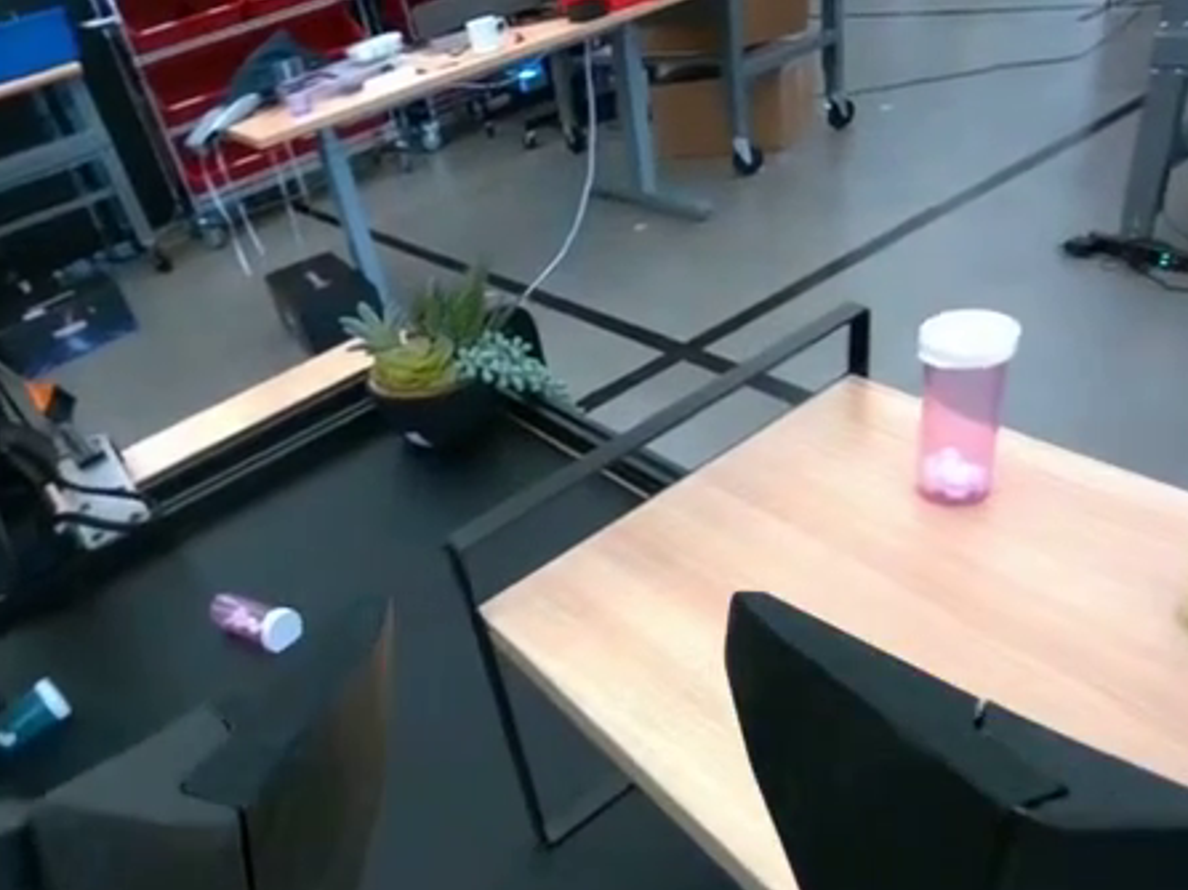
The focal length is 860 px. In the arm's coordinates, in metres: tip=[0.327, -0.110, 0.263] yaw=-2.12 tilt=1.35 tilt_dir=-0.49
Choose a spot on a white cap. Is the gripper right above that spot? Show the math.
White cap: at (970, 337)
Going straight down, the gripper lands: below the image
Error right in the image ≈ 0.129 m
Error up in the image ≈ 0.163 m
Image right, in the arm's axes = (cos(yaw), sin(yaw)) = (cos(-2.12), sin(-2.12)) = (-0.522, -0.853)
Image up, in the arm's axes = (-sin(yaw), cos(yaw)) = (0.853, -0.522)
Move = error right · image right + error up · image up = 0.129 · (-0.522, -0.853) + 0.163 · (0.853, -0.522) = (0.072, -0.195) m
New position = tip + move = (0.327, -0.110) + (0.072, -0.195) = (0.399, -0.305) m
Length of the move = √(0.072² + (-0.195)²) = 0.208 m
Lined up (within 0.02 m)? 0.208 ≥ 0.02, so no
